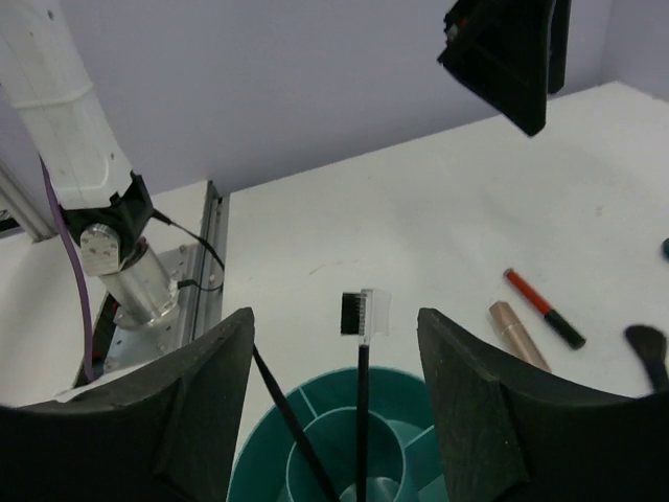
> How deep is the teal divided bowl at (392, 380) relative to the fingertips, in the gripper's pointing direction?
4.0 cm.
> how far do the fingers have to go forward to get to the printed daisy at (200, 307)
This photo doesn't show any printed daisy.
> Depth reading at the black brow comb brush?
20.9 cm.
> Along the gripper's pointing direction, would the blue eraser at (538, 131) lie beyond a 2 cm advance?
I can't tell, because I don't see any blue eraser.
